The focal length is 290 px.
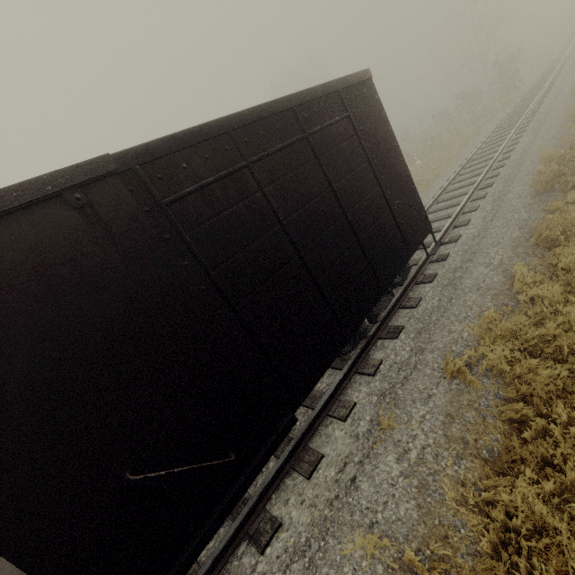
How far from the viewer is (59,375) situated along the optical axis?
95.3 inches

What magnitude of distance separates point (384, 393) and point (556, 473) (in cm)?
224

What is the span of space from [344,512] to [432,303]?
4.45 meters

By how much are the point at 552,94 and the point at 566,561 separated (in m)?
26.2

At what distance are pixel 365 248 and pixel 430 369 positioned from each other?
2405mm

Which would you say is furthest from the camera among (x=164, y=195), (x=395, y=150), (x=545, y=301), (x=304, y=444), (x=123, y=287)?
(x=395, y=150)

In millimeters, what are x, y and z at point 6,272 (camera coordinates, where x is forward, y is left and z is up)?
(2283, 2230, 118)

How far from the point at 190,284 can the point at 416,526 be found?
12.4 ft

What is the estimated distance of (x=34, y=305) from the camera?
7.76 ft

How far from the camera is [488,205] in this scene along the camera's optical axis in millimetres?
9234

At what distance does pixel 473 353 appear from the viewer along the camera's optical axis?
4.79m

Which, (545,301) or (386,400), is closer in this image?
(386,400)

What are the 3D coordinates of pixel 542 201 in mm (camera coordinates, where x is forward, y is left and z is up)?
(8148, -7219, 2432)

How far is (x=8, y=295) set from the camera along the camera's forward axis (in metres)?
2.28

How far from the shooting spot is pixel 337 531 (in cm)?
362

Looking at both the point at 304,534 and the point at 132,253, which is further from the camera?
the point at 304,534

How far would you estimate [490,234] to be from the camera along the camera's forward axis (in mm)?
7902

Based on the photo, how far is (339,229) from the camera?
15.7 ft

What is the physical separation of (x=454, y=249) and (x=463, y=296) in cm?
223

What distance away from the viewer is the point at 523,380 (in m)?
3.83

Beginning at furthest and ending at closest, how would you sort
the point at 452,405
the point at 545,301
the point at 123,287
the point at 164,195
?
1. the point at 545,301
2. the point at 452,405
3. the point at 164,195
4. the point at 123,287

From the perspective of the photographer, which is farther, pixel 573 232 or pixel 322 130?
pixel 573 232
